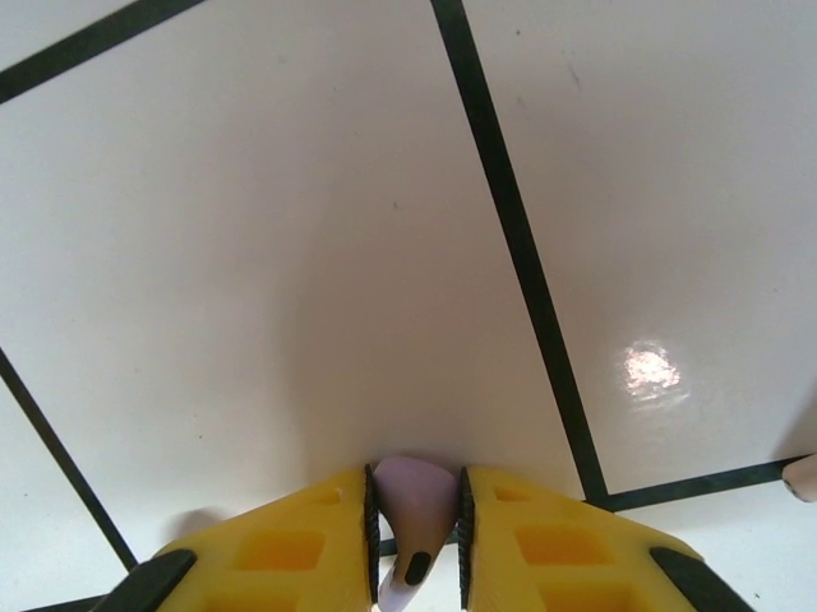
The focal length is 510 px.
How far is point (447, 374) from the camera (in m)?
0.085
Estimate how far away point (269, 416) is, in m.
0.093
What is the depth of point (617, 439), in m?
0.085
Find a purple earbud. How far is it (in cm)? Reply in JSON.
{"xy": [414, 497], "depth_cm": 9.0}
